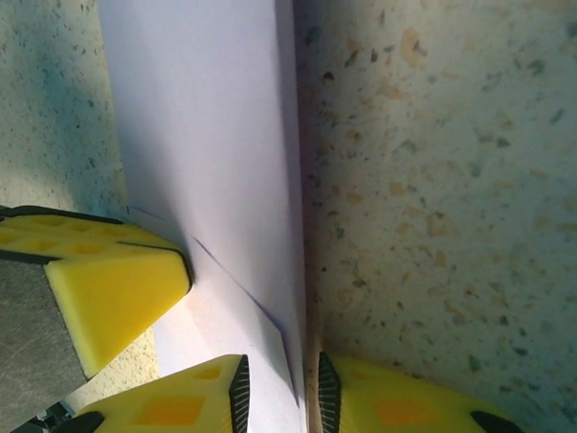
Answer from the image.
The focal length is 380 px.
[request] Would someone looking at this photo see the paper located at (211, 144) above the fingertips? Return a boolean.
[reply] True.
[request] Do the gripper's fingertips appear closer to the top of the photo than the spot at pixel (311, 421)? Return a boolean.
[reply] True.
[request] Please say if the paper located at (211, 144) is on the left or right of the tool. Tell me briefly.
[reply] Left.
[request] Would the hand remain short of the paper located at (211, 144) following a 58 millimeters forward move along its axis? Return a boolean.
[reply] false
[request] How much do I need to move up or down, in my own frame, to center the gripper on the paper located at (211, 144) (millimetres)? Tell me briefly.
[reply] Moving 50 millimeters up aligns it.
